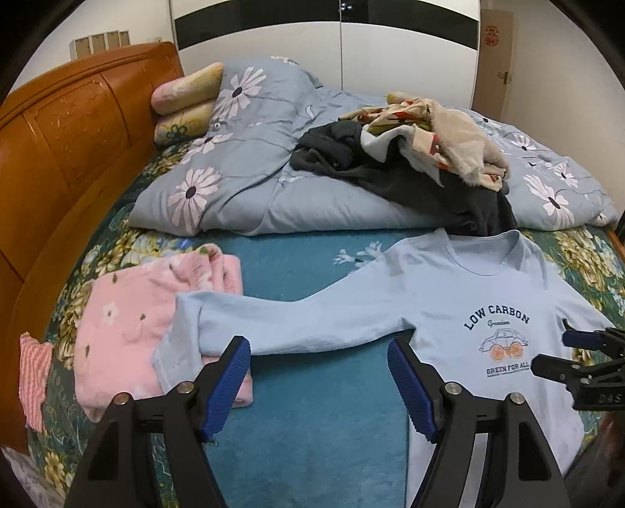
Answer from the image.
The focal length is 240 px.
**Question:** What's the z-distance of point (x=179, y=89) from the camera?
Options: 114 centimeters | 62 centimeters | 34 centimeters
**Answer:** 62 centimeters

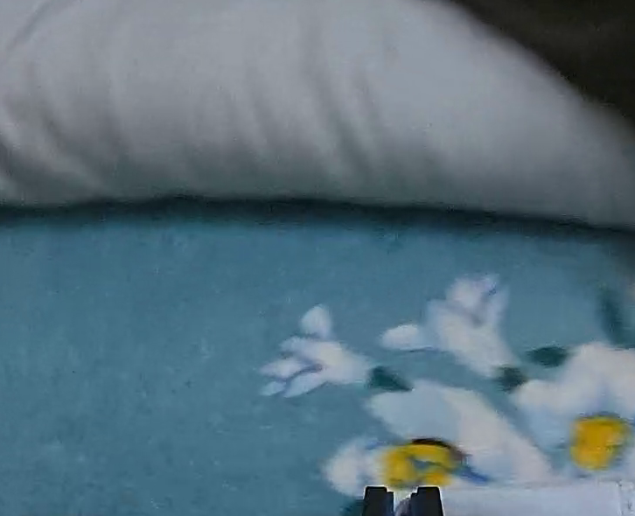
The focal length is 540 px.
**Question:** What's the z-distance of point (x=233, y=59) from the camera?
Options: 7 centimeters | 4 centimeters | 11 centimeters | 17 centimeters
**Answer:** 17 centimeters

